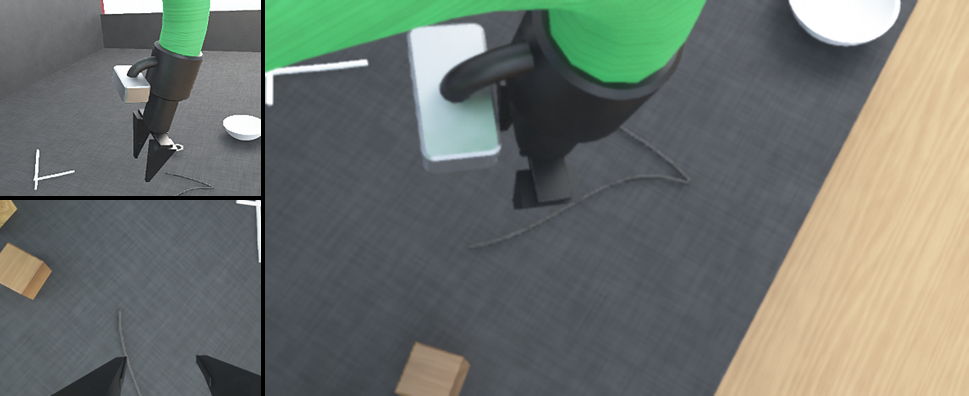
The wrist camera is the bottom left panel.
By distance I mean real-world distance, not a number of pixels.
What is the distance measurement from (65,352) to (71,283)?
2.78 inches

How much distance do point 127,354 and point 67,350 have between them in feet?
0.199

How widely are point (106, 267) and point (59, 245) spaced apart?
55 millimetres

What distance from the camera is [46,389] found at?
0.717 ft

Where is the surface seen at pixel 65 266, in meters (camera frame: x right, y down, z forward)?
(-0.070, -0.034, 0.240)

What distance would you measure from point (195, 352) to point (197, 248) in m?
0.123

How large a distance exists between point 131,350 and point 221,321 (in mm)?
109

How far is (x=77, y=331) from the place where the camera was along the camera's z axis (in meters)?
0.230

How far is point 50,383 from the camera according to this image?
0.220 meters

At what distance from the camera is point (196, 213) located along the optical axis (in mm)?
268

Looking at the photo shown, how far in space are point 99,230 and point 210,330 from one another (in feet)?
0.560

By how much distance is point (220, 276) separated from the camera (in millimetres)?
258

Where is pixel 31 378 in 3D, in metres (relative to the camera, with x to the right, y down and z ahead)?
(-0.096, 0.079, 0.218)

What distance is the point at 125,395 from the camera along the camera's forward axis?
225 millimetres

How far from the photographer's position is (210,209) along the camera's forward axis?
271mm

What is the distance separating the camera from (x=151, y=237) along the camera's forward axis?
25.6 cm

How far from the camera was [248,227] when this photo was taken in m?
0.274

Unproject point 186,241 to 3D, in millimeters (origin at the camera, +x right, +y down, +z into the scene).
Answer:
(68, -68, 261)
